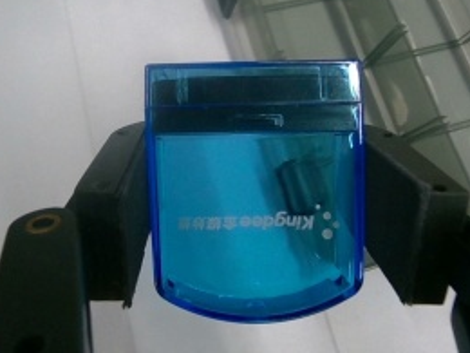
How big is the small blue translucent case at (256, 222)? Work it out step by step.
Real size ≈ 5.2 cm
Opposite edges: (253, 64), (259, 321)
Size in pixels = √((259 - 253)² + (321 - 64)²) = 257 px
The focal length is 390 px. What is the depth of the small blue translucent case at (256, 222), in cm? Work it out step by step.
Depth = focal length × real size / size in pixels = 390 × 5.2 / 257 = 7.9 cm
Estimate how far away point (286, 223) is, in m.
0.08
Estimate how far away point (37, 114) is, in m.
0.21
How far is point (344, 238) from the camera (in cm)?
8.0
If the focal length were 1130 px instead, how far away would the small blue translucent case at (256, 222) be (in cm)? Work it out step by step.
Depth = focal length × real size / size in pixels = 1130 × 5.2 / 257 = 22.9 cm
